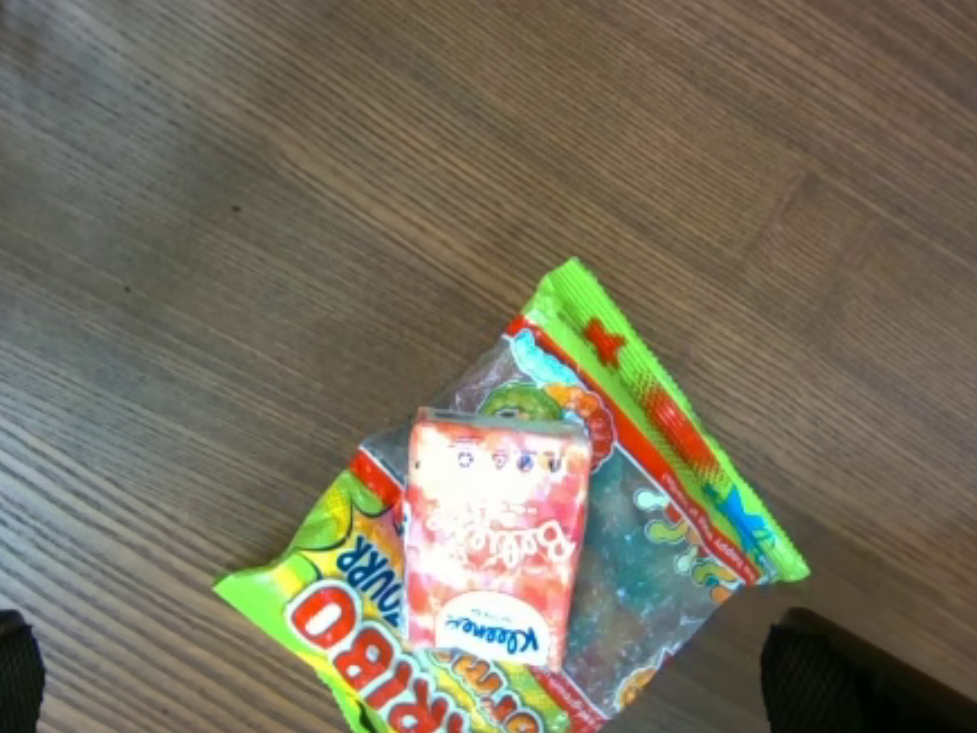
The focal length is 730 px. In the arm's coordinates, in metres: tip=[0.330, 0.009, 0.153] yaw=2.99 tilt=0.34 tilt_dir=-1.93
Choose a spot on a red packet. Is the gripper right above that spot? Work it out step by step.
Red packet: at (497, 495)
Spot straight below the gripper: (370, 428)
Gap right in the image ≈ 0.035 m
Gap up in the image ≈ -0.010 m
Image right, in the arm's axes = (cos(yaw), sin(yaw)) = (cos(2.99), sin(2.99)) = (-0.989, 0.151)
Image up, in the arm's axes = (-sin(yaw), cos(yaw)) = (-0.151, -0.989)
Move = gap right · image right + gap up · image up = 0.035 · (-0.989, 0.151) + (-0.010) · (-0.151, -0.989) = (-0.033, 0.015) m
Target = tip + move = (0.330, 0.009) + (-0.033, 0.015) = (0.297, 0.024) m
Length of the move = √((-0.033)² + 0.015²) = 0.036 m
Lined up (within 0.02 m)? 0.036 ≥ 0.02, so no
